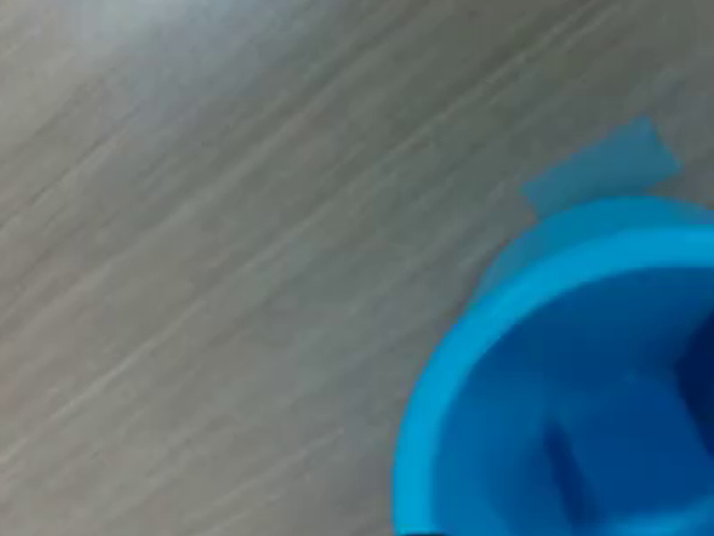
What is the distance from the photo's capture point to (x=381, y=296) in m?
0.27

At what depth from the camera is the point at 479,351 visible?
189 mm

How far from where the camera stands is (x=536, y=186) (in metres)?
0.25

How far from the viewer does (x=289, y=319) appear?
270mm

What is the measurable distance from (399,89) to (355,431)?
8.6 centimetres

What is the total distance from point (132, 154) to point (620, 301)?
4.76 inches

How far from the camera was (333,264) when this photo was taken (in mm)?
265

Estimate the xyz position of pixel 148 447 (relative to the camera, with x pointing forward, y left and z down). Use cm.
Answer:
(28.4, 5.2, 4.5)

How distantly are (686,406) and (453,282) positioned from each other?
0.201 ft

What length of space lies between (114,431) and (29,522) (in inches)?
1.37

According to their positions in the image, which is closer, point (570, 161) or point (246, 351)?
point (570, 161)

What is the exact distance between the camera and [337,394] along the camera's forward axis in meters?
0.27

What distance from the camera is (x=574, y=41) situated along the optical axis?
244 mm

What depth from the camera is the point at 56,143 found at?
26.6cm

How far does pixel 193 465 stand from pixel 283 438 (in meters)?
0.03

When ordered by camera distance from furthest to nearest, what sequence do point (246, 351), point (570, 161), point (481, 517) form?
point (246, 351)
point (570, 161)
point (481, 517)

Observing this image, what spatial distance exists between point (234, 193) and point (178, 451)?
0.07m

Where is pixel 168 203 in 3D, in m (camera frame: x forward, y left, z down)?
(0.266, 0.045, -0.016)

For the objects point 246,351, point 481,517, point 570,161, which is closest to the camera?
point 481,517

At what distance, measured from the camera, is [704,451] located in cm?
25.7

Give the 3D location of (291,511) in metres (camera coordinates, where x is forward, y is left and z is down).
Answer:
(0.283, 0.017, 0.062)

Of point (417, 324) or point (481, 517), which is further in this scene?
point (417, 324)
